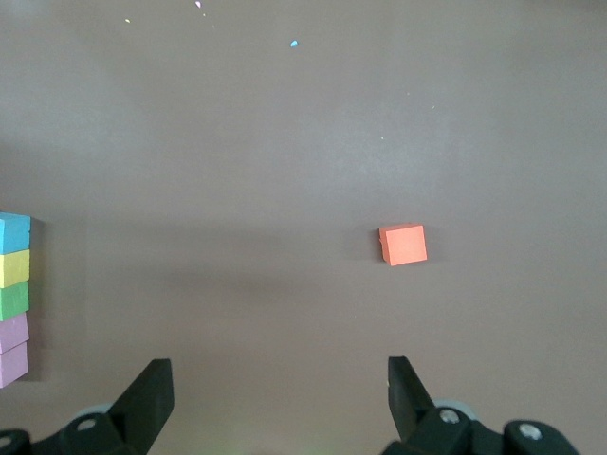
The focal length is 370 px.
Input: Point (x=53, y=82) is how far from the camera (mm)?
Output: 643 millimeters
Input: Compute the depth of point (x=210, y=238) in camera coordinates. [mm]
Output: 671 millimeters
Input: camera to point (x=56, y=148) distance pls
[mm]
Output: 658 millimeters
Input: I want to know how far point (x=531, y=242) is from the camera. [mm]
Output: 661 millimeters
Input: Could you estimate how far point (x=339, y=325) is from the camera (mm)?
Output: 688 millimeters
